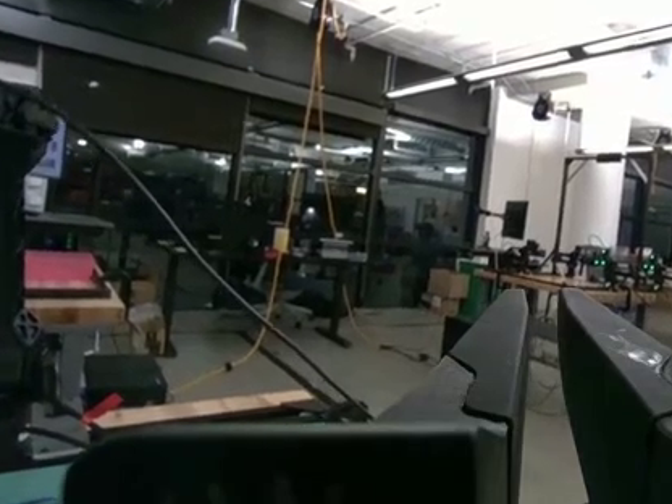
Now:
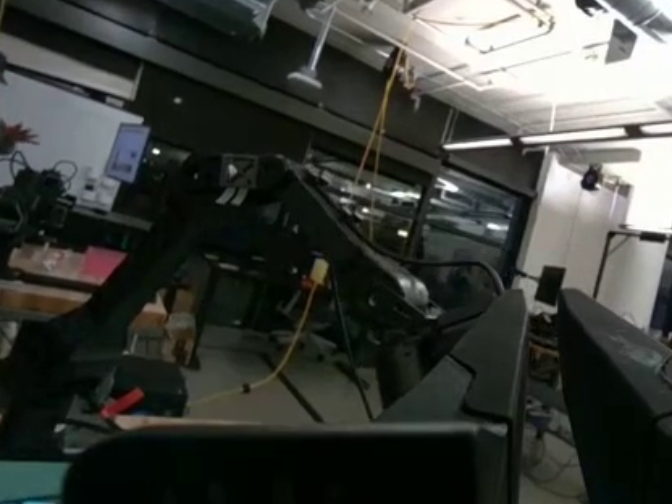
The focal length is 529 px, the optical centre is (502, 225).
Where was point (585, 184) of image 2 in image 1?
[536, 115]
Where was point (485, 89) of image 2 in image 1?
[421, 29]
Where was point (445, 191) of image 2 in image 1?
[396, 141]
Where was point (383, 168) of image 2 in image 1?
[329, 126]
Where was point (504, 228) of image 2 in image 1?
[462, 170]
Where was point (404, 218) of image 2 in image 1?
[360, 175]
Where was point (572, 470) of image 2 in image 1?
[558, 393]
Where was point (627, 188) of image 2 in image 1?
[578, 112]
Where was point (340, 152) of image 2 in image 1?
[280, 116]
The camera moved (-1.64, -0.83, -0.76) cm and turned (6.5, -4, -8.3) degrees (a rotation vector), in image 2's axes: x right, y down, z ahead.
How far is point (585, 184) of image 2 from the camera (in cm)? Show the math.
In image 1: (536, 115)
Lens distortion: small
Without the rotation = (536, 115) rotated by (-6.5, 4, 8.3) degrees = (583, 184)
Disparity in x = 583 − 585 = -2 px, too small to triangulate
Depth by eye ≈ 514.1 cm
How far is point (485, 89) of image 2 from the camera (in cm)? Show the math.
In image 1: (421, 29)
Lens distortion: small
Without the rotation = (421, 29) rotated by (-6.5, 4, 8.3) degrees = (484, 89)
Disparity in x = 484 − 485 = -1 px, too small to triangulate
Depth by eye ≈ 471.1 cm
